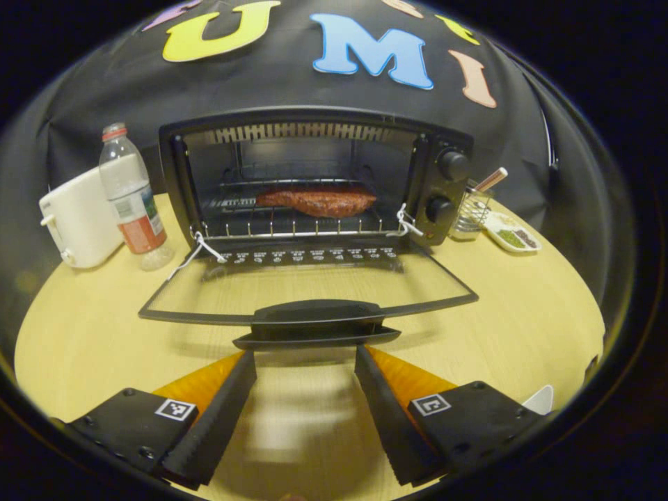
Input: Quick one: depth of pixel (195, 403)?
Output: 6.2 cm, roughly.
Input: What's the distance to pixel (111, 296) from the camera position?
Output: Around 18.3 cm.
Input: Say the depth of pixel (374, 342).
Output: About 14.4 cm from the camera.
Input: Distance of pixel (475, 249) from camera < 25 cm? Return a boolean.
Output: False
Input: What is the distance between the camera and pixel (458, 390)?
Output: I'd estimate 7.0 cm.
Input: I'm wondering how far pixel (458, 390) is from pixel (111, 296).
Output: Roughly 37.8 cm.
